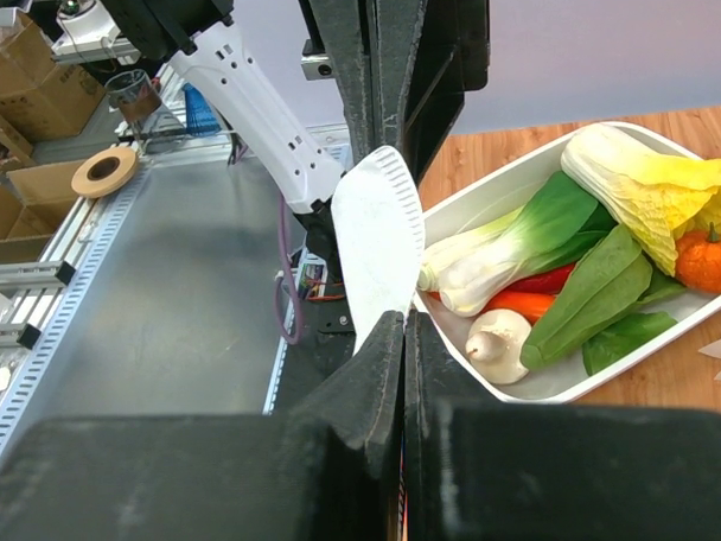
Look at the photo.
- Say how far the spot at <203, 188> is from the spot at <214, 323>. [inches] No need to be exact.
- 11 inches
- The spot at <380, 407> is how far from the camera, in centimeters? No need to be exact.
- 8 centimeters
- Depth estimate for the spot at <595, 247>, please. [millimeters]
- 517 millimeters
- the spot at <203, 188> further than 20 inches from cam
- yes
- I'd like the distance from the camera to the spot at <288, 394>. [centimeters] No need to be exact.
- 60 centimeters
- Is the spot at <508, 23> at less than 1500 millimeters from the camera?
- yes
